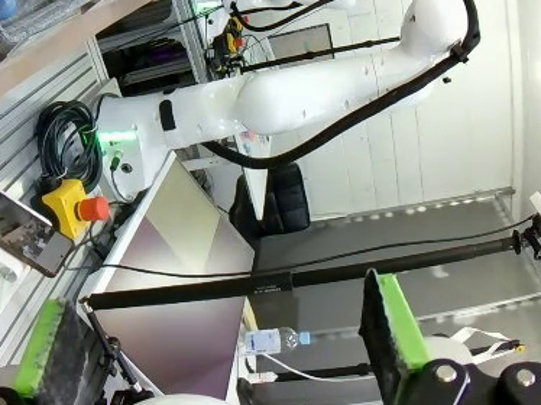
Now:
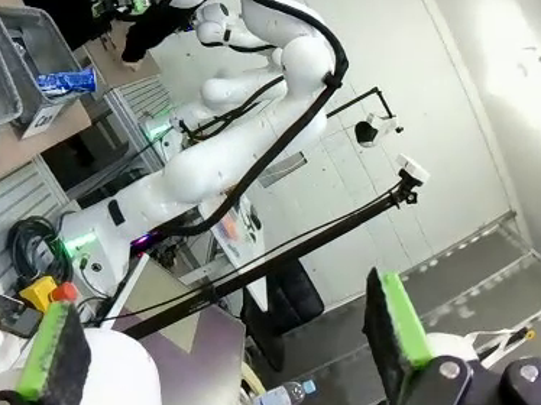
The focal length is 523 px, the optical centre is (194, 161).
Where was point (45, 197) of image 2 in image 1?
[85, 72]
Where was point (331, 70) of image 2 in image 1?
[461, 40]
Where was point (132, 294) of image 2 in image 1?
[154, 201]
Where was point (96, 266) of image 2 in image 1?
[126, 167]
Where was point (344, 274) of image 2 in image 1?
[332, 188]
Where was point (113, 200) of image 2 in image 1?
[167, 99]
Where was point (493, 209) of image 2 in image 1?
[495, 179]
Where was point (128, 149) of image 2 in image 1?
[168, 16]
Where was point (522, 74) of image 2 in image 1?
out of view
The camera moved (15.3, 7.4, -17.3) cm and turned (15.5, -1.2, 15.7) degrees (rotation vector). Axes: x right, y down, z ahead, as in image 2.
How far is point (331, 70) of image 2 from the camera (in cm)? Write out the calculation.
Match in image 1: (461, 40)
Lens distortion: too large to triangulate
Depth ≈ 98.9 cm
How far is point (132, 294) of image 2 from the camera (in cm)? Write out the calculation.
Match in image 1: (154, 201)
Lens distortion: small
With the camera's turn undone = (154, 201) rotated by (-15.5, 1.2, -15.7) degrees = (196, 357)
Shift in x = 196 − 132 = 64 px
Pixels from centre = 196 − 194 = 2 px
Depth = (focal length × move right − pixels from centre × move ahead) ÷ shift = (523 × 15.3 − 2 × (-17.3)) ÷ 64 = (8001.9 − (-34.6)) ÷ 64 = 8036.5 ÷ 64 = 125.6 cm
